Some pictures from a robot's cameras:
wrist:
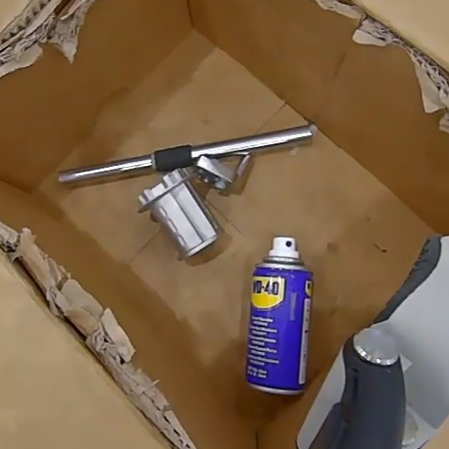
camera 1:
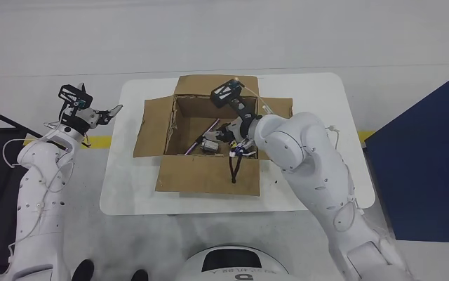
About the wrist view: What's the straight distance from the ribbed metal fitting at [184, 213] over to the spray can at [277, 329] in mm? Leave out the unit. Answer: 113
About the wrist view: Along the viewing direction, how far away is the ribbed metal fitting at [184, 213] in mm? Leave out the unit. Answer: 344
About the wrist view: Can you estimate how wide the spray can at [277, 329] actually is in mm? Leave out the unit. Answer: 45
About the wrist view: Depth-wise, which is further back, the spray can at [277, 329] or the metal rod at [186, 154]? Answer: metal rod
